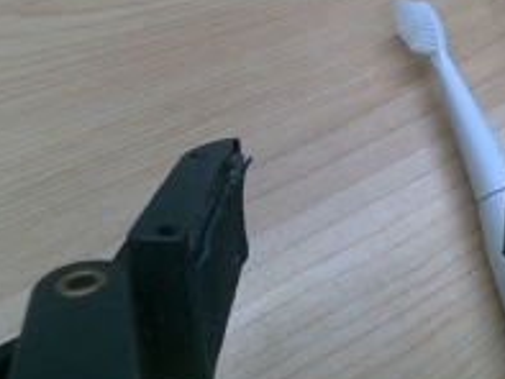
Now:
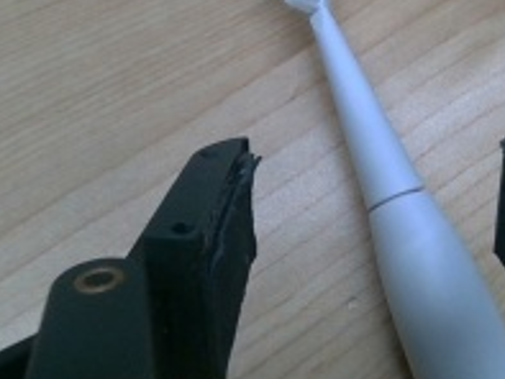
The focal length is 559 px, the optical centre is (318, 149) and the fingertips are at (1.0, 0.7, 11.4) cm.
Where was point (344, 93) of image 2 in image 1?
[461, 115]
